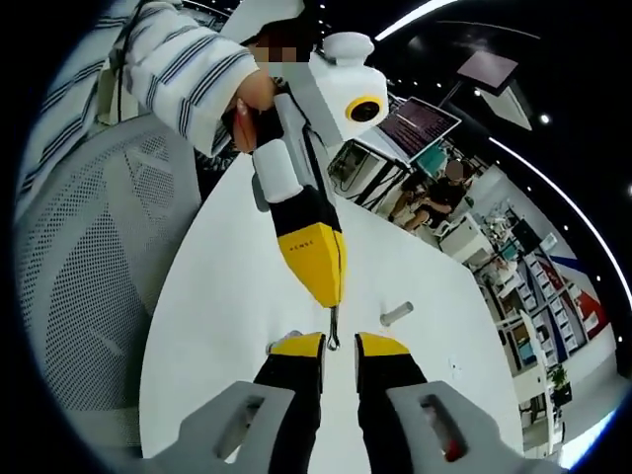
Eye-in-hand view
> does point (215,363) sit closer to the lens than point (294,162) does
no
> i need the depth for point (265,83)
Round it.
11 cm
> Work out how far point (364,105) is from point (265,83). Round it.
7 cm
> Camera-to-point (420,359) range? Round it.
34 cm
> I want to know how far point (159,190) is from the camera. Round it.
20 cm
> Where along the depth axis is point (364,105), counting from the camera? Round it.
12 cm
